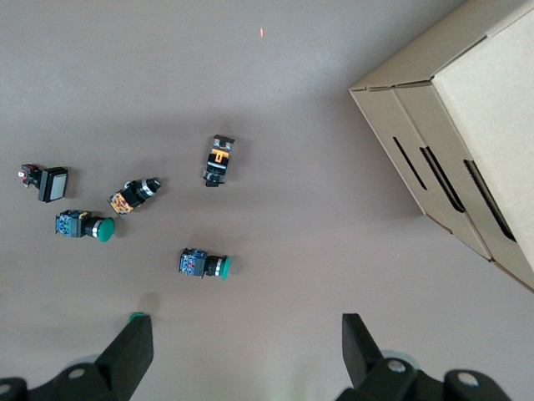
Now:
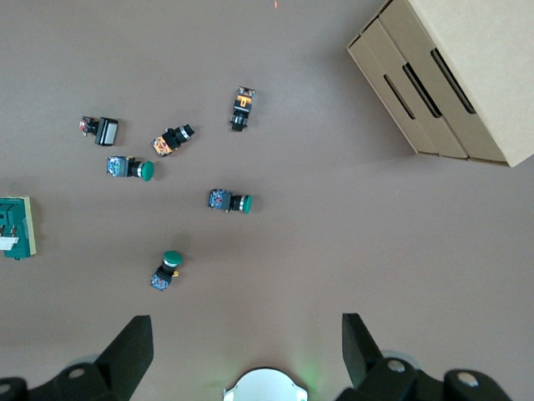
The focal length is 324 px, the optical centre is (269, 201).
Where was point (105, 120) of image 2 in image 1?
[49, 174]
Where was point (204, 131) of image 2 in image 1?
[173, 184]
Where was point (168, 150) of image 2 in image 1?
[129, 209]
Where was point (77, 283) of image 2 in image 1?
[31, 344]
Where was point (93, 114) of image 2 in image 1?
[36, 161]
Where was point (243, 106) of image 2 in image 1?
[218, 162]
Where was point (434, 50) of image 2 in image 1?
[469, 161]
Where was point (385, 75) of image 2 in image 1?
[395, 137]
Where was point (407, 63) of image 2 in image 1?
[427, 147]
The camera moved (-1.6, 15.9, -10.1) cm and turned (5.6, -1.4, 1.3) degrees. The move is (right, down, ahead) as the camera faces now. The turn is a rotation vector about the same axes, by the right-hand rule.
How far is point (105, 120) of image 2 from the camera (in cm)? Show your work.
Match in image 1: (49, 174)
Lens distortion: small
With the camera's turn undone = (49, 174) rotated by (-5.6, 1.4, -1.3) degrees = (61, 211)
Disparity in y = 211 - 120 = 91 px
Pixels from centre = 211 - 201 = 10 px
Depth = (focal length * move down - pixels from centre * move ahead) / disparity = (324 * 15.9 - 10 * (-10.1)) / 91 = (5151.6 - (-101)) / 91 = 5252.6 / 91 = 57.7 cm
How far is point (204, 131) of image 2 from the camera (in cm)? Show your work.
Match in image 1: (173, 184)
Lens distortion: small
With the camera's turn undone = (173, 184) rotated by (-5.6, 1.4, -1.3) degrees = (182, 218)
Disparity in y = 218 - 131 = 87 px
Pixels from centre = 218 - 201 = 17 px
Depth = (focal length * move down - pixels from centre * move ahead) / disparity = (324 * 15.9 - 17 * (-10.1)) / 87 = (5151.6 - (-171.7)) / 87 = 5323.3 / 87 = 61.2 cm
